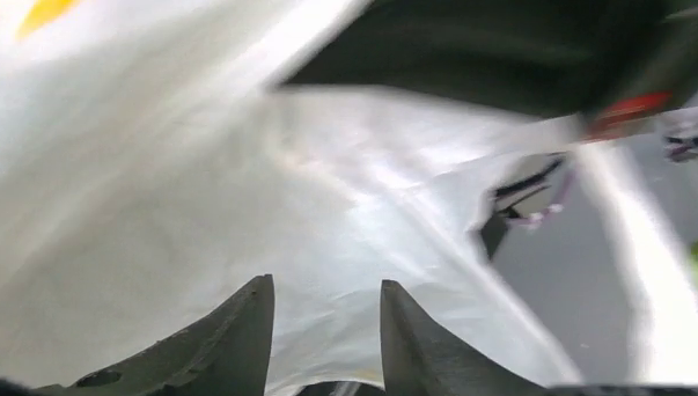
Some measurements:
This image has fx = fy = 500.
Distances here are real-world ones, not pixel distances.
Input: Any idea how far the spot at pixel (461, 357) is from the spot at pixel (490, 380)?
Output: Close to 12 mm.
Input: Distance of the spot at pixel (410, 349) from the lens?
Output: Maybe 90 mm.
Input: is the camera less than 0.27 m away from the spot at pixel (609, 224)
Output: nope
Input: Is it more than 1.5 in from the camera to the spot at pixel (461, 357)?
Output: yep
